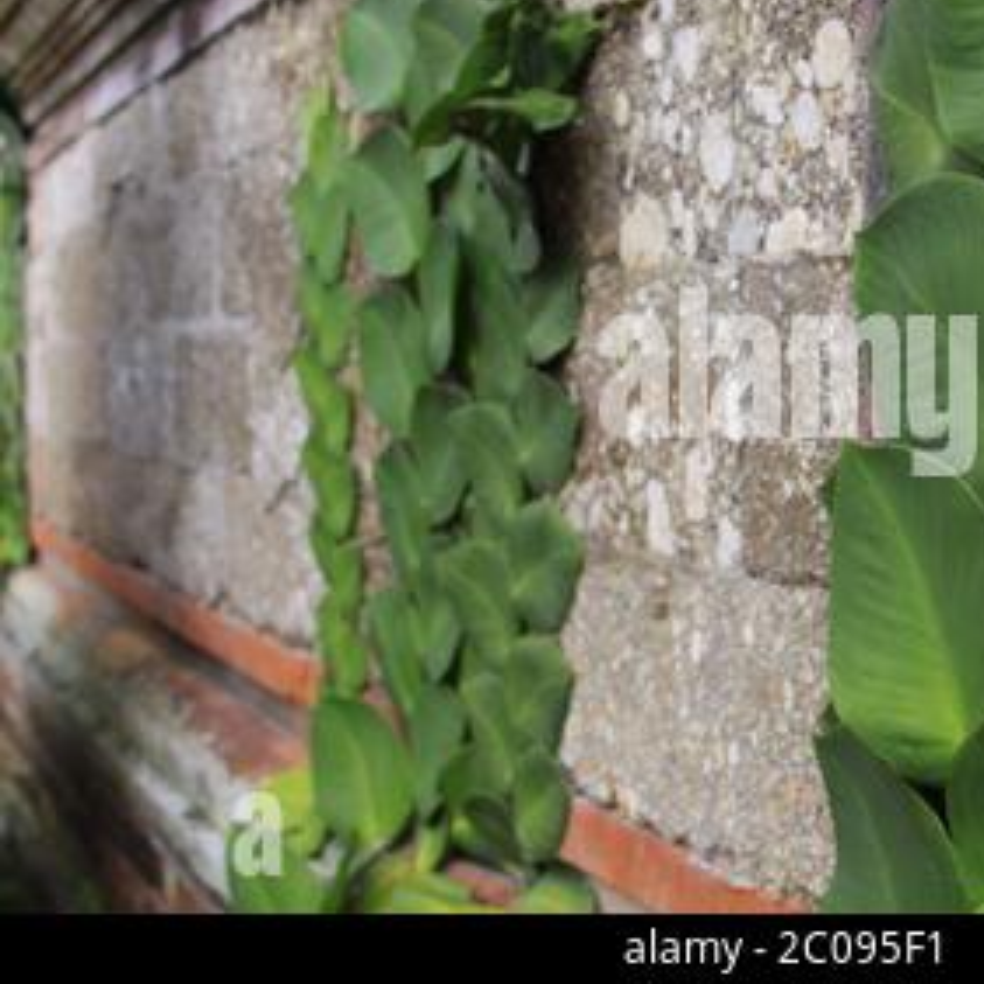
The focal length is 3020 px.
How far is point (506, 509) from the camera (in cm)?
177.5
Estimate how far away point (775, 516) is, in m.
1.44
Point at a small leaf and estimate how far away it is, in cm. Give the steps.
Position in the image: (919, 611)
Endpoints: (898, 449), (936, 782)
Span in the image = √((936 − 898)² + (782 − 449)²) = 335 px
True span ≈ 13.9 cm
Distance = focal length × true span ÷ span in the image = 3020 × 13.9 ÷ 335 = 125.3 cm
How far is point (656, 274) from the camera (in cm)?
157.3
